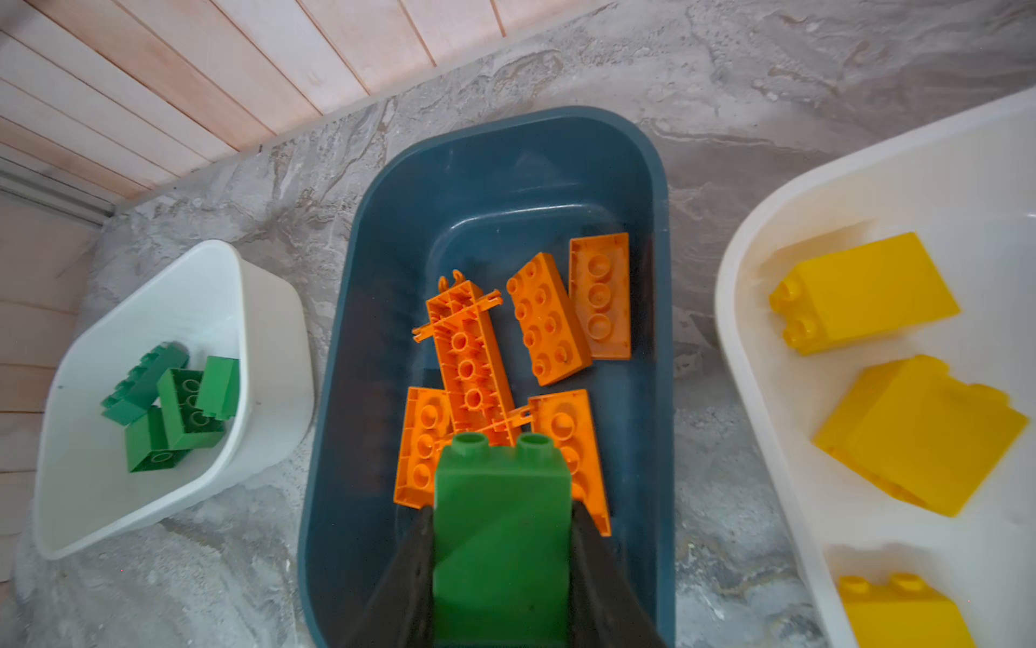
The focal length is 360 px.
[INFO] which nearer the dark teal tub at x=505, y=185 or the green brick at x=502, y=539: The green brick
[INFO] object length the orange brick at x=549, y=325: 6.3 cm
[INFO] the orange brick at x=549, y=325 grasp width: 3.3 cm
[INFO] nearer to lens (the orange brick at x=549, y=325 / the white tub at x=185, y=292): The orange brick
